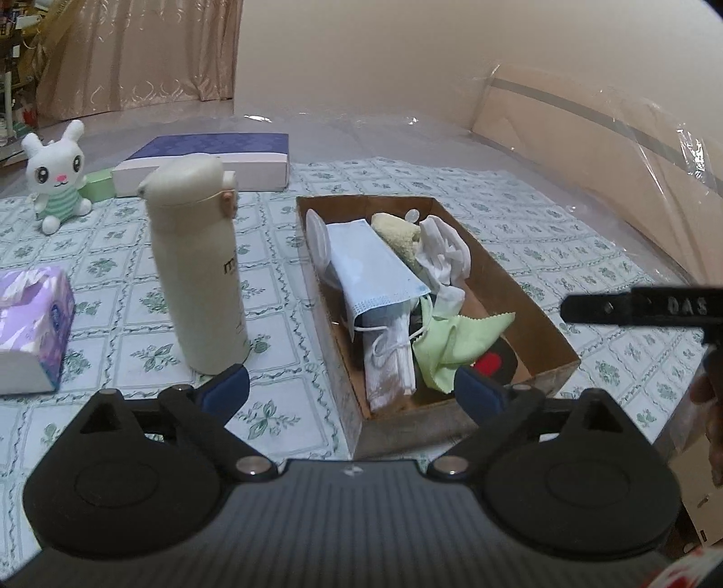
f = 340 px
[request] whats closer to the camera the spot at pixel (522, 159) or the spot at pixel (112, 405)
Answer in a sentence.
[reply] The spot at pixel (112, 405) is nearer.
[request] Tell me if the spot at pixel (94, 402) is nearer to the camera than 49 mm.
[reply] no
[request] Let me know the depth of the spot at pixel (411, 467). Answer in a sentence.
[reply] I'd say 59 mm.
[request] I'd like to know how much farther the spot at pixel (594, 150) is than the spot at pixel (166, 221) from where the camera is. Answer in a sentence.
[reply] I'd say 766 mm.
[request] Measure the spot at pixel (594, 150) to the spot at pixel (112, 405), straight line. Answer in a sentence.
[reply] It comes to 1430 mm.
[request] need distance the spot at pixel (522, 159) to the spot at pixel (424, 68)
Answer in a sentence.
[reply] They're about 616 mm apart.
